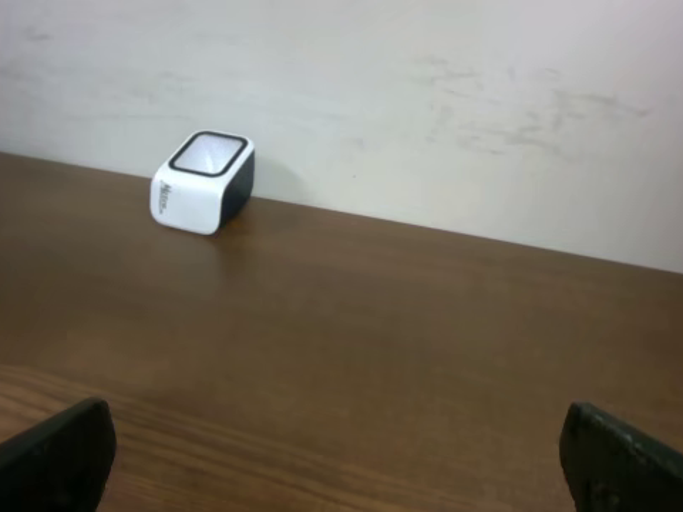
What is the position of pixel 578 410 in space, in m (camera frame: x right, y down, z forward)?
(0.047, 0.030, 0.091)

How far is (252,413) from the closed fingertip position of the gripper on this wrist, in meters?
0.24

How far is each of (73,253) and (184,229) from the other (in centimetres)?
12.0

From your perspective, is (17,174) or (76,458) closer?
(76,458)

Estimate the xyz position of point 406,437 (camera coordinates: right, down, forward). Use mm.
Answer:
(44, 123, 313)

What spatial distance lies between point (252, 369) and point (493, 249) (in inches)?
14.44

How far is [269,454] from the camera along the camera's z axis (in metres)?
0.29

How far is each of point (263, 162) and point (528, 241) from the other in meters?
0.37

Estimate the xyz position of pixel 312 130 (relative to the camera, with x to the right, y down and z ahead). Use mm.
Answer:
(-38, -164, 602)

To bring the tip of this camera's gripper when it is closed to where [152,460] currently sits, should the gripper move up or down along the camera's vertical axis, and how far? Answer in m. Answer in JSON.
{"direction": "down", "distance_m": 0.089}

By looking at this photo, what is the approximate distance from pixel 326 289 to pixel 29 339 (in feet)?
0.84

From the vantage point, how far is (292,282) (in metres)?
0.47

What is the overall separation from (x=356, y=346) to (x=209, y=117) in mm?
396

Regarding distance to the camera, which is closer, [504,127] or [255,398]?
[255,398]

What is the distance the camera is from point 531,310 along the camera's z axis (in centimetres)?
47.6

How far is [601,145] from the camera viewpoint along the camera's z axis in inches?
21.46

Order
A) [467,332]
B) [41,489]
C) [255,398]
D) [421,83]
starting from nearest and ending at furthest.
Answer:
[41,489]
[255,398]
[467,332]
[421,83]

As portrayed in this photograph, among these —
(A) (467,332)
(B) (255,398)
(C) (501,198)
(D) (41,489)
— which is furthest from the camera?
(C) (501,198)

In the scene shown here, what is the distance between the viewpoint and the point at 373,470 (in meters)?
0.29

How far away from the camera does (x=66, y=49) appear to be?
612 millimetres

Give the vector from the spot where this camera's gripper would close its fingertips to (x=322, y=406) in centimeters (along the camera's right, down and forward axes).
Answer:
(-1.2, 7.3, 23.5)

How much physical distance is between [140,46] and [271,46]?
0.18m

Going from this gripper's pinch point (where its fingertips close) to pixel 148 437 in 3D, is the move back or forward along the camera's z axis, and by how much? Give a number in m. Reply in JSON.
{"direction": "forward", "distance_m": 0.194}

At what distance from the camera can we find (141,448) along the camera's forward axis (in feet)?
0.92

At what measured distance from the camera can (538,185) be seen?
22.86 inches

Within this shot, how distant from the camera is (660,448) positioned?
72mm

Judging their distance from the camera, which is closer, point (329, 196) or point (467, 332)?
point (467, 332)
